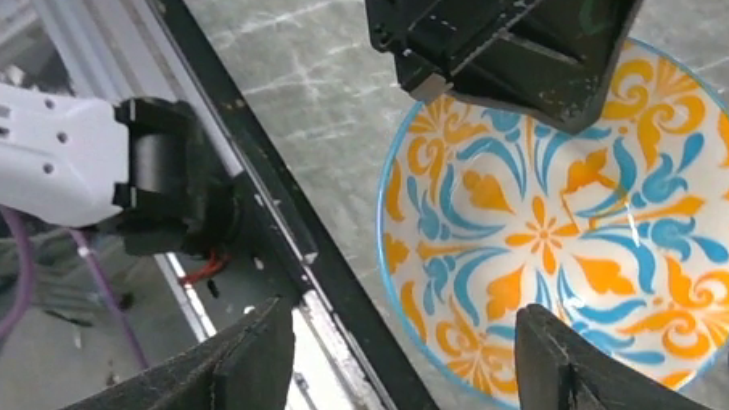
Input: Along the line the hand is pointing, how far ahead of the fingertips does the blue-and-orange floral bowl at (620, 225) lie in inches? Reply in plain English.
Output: It's 3 in.
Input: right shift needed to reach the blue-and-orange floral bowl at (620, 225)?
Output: Yep
